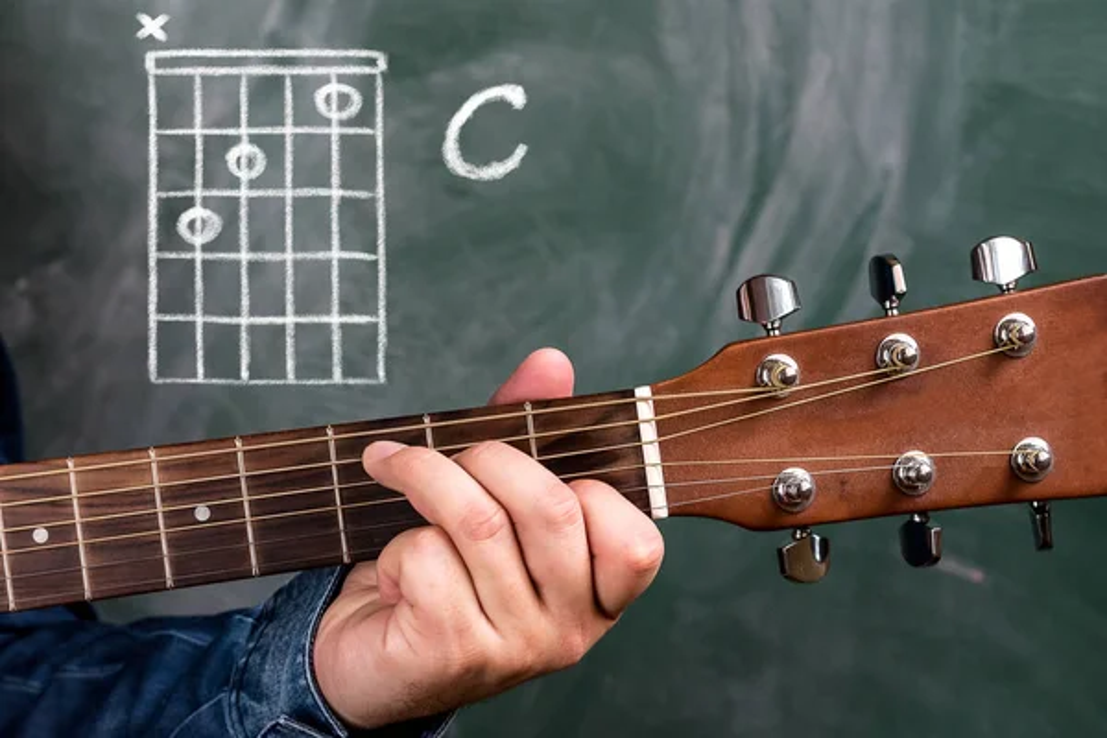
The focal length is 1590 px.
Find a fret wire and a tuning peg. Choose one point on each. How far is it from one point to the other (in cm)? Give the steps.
Fret wire: pixel (78, 526), depth ≈ 55.6 cm
Tuning peg: pixel (1002, 261), depth ≈ 49.4 cm
Offset in the image plane ≈ 31.9 cm
Depth offset = 55.6 - 49.4 = 6.2 cm
Straight-line distance = √(offset in the image plane² + depth offset²) = √(31.9² + 6.2²) = 32.5 cm
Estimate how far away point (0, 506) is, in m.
0.56
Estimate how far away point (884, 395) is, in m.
0.51
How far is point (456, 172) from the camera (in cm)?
70.1
